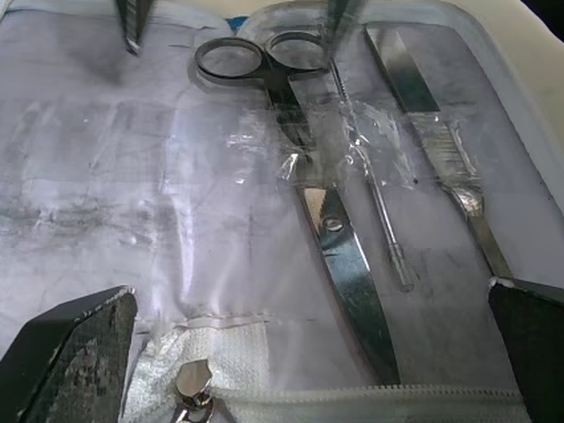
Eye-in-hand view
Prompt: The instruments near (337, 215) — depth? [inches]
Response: Around 5.1 in.

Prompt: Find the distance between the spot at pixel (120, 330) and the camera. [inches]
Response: Around 3.3 in.

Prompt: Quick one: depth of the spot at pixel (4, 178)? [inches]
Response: Around 5.3 in.

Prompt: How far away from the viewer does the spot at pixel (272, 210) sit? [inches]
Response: Around 5.1 in.

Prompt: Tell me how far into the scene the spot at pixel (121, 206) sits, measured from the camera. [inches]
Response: Around 5.0 in.

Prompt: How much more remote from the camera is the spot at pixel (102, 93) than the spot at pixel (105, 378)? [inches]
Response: Around 3.4 in.

